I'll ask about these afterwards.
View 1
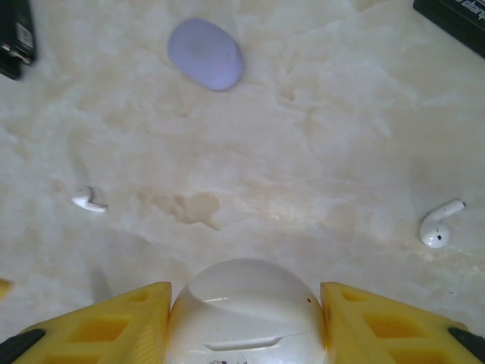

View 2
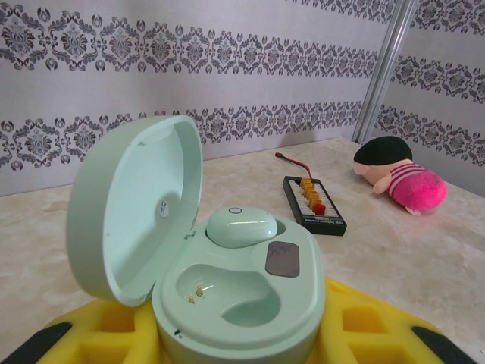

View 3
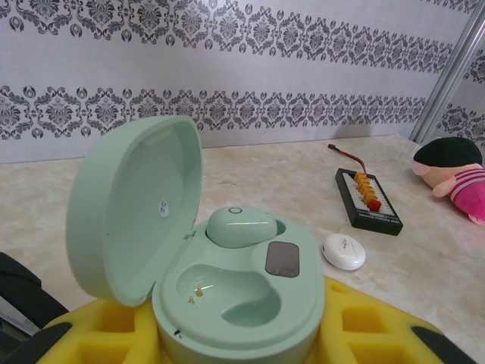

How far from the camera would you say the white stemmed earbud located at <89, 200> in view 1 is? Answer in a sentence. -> The white stemmed earbud located at <89, 200> in view 1 has a depth from the camera of 10.5 inches.
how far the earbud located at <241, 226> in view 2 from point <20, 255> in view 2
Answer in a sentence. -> The real-world distance between the earbud located at <241, 226> in view 2 and point <20, 255> in view 2 is approximately 13.5 inches.
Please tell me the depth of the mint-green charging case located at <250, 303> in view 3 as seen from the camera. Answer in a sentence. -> The mint-green charging case located at <250, 303> in view 3 sits 2.7 inches from the camera.
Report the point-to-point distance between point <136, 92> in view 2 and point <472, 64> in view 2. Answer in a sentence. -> A string stretched from point <136, 92> in view 2 to point <472, 64> in view 2 would measure 29.0 inches.
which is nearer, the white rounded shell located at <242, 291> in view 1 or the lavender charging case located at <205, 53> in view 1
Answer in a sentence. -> The white rounded shell located at <242, 291> in view 1 and the lavender charging case located at <205, 53> in view 1 differ in depth, and the closer of them is the white rounded shell.
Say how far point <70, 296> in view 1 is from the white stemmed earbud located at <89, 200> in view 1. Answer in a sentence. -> The real-world distance between point <70, 296> in view 1 and the white stemmed earbud located at <89, 200> in view 1 is approximately 3.4 inches.
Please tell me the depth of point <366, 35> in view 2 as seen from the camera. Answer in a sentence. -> Point <366, 35> in view 2 lies at roughly 28.9 inches from the camera.
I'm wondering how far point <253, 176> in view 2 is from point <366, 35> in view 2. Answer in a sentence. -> The distance separating point <366, 35> in view 2 and point <253, 176> in view 2 is roughly 19.2 inches.
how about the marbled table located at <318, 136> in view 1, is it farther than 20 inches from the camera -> no
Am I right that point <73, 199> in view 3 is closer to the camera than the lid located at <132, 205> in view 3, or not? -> yes
